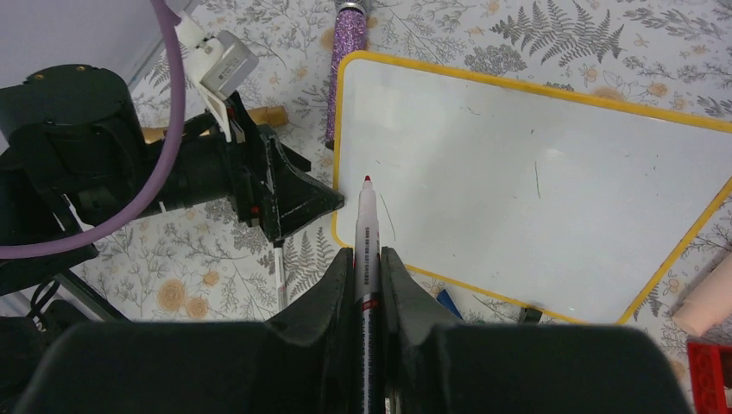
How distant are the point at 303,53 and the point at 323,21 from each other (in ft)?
0.189

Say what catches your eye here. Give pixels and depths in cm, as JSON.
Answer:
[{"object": "red-tipped marker", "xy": [366, 226], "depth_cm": 14.0}, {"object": "board", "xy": [535, 181], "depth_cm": 30.0}]

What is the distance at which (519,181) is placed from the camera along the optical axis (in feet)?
1.001

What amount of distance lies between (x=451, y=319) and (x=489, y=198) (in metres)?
0.259

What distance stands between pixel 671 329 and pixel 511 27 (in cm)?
39.1

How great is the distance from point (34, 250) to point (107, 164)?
0.065 meters

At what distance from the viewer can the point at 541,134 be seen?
281 mm

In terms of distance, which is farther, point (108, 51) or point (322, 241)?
point (108, 51)

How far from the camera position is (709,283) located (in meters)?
0.351

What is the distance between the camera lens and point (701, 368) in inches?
13.32

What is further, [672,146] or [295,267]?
[295,267]

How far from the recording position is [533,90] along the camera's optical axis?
0.883 feet

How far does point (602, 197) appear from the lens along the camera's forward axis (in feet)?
0.943

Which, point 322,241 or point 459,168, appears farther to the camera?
point 322,241

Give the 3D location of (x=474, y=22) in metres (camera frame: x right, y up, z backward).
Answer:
(0.139, 0.250, -0.492)

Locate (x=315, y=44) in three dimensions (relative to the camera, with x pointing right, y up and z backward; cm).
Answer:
(-7.6, 23.7, -52.6)

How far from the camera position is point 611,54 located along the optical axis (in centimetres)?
44.8

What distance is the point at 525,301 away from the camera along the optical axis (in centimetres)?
36.6
